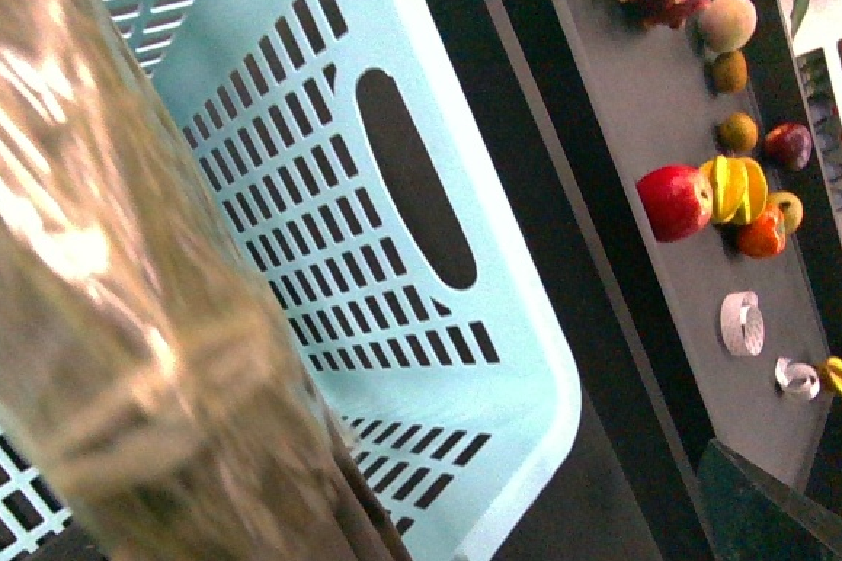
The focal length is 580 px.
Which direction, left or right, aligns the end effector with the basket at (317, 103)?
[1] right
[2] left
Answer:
2
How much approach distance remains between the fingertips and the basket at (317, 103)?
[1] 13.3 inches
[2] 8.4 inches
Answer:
2
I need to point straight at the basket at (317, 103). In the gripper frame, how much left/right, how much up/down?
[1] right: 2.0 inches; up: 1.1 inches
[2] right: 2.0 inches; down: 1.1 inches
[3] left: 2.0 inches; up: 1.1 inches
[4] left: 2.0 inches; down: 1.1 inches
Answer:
3
